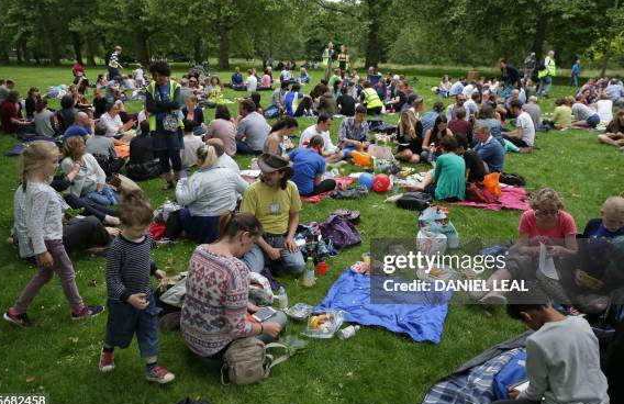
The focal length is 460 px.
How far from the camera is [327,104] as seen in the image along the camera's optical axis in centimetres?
1479

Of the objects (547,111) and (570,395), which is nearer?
(570,395)

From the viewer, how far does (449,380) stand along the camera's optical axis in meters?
4.30

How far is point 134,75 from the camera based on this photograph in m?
24.8

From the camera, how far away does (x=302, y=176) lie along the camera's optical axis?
350 inches

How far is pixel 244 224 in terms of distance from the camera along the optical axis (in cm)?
384

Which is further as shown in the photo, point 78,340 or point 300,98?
point 300,98

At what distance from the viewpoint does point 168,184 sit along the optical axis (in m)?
9.35

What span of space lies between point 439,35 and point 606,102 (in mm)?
22893

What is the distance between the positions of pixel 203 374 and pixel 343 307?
6.00ft

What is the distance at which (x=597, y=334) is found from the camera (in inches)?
173

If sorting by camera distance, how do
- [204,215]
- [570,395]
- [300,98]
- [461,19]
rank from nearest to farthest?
[570,395] → [204,215] → [300,98] → [461,19]

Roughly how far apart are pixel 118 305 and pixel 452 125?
31.4 ft

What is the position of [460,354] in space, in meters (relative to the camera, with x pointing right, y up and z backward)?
(1.53, -1.56, -4.78)

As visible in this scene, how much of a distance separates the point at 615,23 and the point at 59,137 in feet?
92.5

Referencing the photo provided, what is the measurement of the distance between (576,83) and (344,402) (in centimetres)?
2899

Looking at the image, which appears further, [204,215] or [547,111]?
[547,111]

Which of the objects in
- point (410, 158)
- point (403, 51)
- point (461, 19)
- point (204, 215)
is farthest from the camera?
point (403, 51)

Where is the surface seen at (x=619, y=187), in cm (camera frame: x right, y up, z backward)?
(650, 31, -983)

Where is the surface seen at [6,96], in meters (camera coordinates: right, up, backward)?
(-10.06, 3.49, -15.16)

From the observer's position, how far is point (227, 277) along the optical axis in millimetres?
3774

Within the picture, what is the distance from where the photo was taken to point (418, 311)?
545 centimetres

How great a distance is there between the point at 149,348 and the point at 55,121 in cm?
1093
